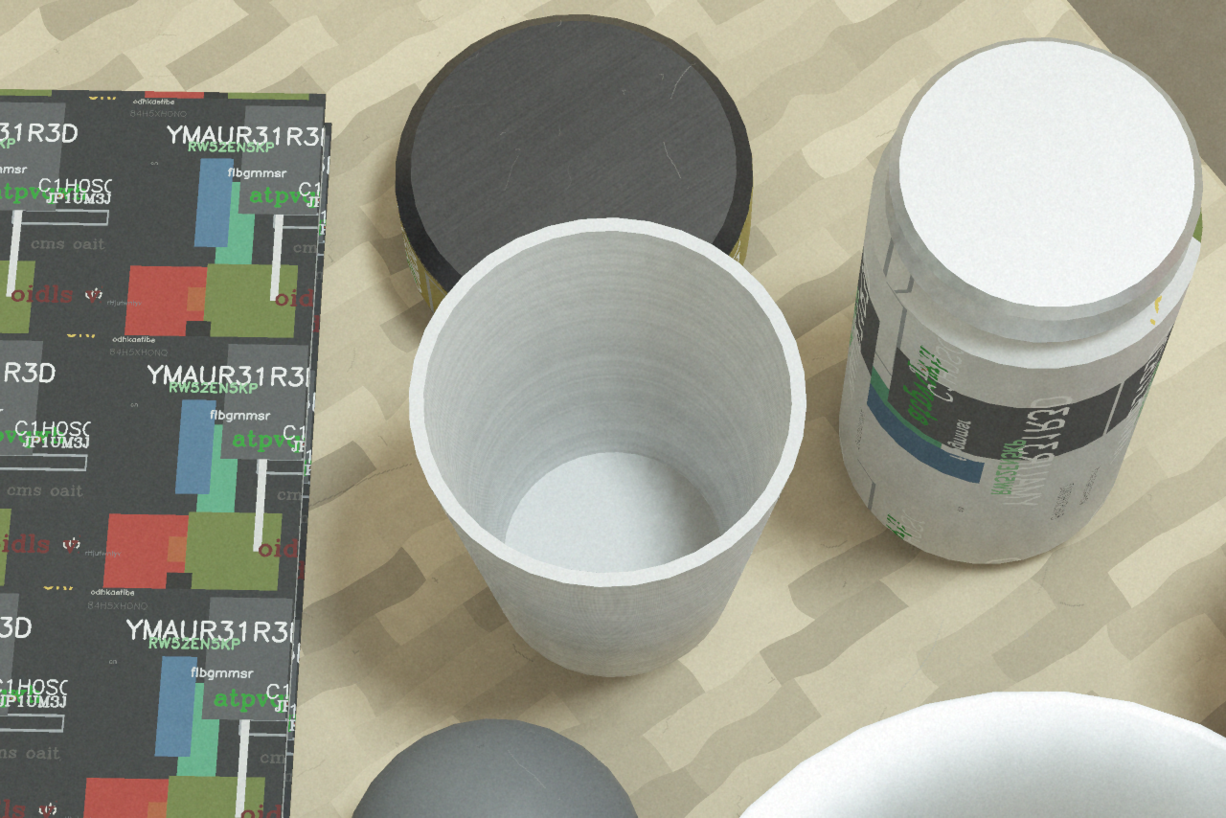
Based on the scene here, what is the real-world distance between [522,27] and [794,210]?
0.267ft

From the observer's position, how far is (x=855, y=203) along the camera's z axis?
2.629 feet

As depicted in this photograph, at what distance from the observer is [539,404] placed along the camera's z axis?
29.24 inches

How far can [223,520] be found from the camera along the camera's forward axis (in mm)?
755

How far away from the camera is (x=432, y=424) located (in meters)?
0.681

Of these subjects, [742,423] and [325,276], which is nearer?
[742,423]

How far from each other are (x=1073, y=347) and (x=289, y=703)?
21.4 cm

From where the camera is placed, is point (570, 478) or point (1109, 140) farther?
point (570, 478)

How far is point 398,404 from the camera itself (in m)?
0.783

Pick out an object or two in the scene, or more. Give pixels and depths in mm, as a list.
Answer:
- cup (608, 434): 765 mm

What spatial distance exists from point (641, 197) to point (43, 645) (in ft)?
0.567

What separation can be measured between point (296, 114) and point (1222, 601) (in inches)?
9.89

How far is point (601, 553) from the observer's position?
0.764 metres

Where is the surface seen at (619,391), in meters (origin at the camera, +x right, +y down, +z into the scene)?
(0.001, -0.004, 0.747)

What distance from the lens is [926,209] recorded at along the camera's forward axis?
640mm

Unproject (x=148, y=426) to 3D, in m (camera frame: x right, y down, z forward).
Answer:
(-0.109, 0.004, 0.764)

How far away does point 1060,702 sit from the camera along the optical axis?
28.86 inches

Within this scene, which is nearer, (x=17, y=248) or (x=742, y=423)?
(x=742, y=423)
